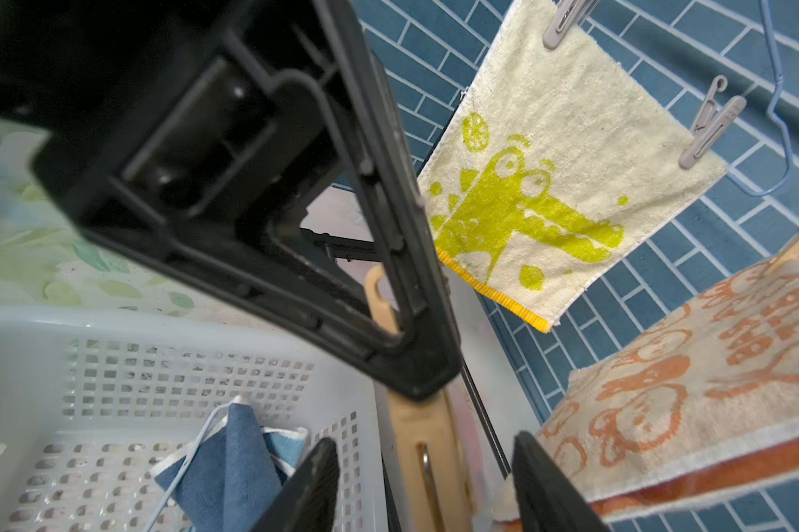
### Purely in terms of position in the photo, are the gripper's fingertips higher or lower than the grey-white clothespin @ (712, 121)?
lower

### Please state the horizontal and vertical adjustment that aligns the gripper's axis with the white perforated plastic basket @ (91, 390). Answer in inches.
9.7in left; 3.7in down

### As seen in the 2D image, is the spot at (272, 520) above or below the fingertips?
below

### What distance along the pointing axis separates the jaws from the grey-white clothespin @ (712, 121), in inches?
9.4in

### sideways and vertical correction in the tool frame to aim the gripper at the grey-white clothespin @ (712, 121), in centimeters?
25.4cm right; 7.0cm up

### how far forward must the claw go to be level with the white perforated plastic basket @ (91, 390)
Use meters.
0.108m

